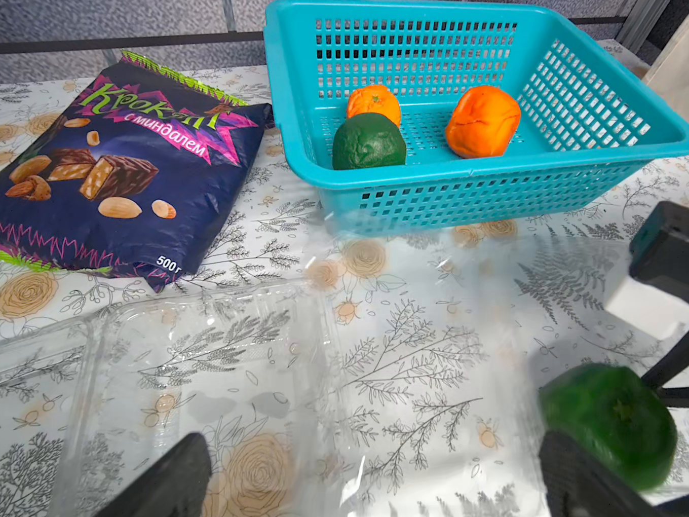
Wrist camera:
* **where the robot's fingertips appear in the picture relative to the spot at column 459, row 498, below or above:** Above
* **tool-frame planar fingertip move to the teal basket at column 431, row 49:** Right: 2.8 inches, then up: 4.1 inches
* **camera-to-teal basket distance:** 15.8 inches
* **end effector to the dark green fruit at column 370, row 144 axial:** 9.4 inches
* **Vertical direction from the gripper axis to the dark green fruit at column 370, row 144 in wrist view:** Up
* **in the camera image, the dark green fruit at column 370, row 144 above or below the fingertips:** Above
